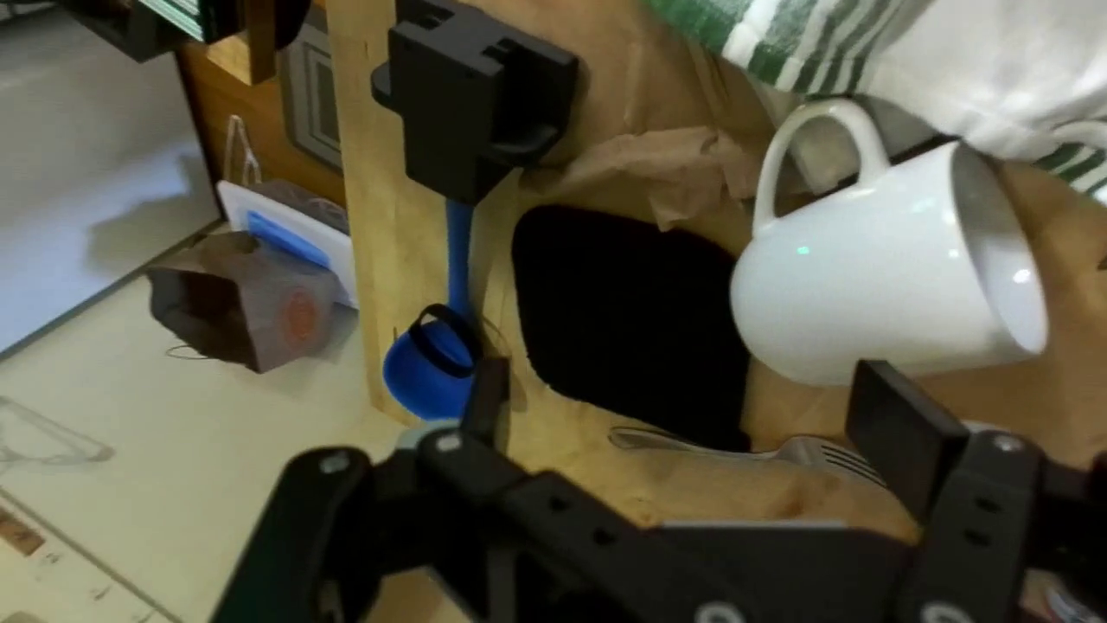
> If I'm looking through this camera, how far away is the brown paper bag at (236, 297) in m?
approximately 1.900m
